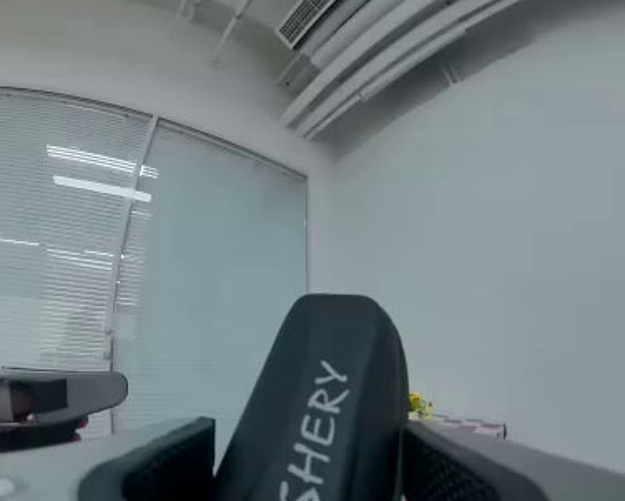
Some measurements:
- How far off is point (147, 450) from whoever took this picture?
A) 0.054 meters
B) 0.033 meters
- A)
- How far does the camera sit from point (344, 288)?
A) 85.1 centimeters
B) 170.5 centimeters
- B)
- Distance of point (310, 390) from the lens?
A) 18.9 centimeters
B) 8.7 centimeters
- B)
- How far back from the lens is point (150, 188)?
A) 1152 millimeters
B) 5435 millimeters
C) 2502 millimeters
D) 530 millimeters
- A)
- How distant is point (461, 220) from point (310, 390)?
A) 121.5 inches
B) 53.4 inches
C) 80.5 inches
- B)
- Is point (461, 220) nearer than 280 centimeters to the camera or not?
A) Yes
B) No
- A)
